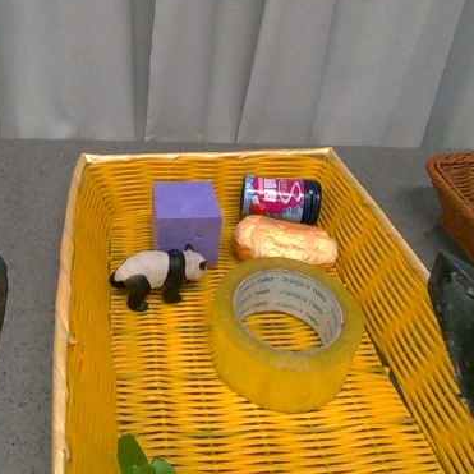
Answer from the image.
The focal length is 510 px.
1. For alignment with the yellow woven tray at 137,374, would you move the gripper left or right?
left
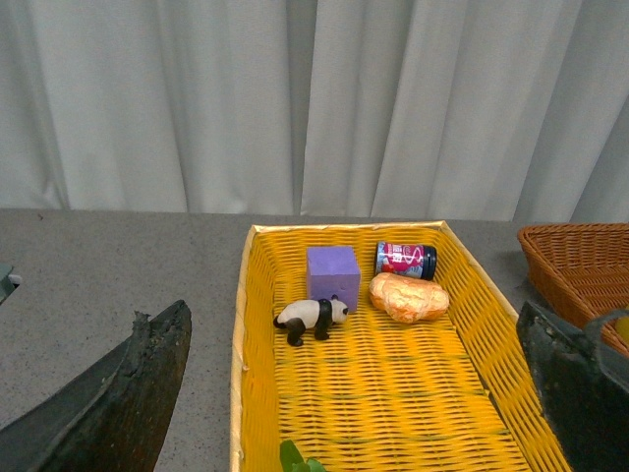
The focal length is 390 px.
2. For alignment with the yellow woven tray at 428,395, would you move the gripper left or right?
right
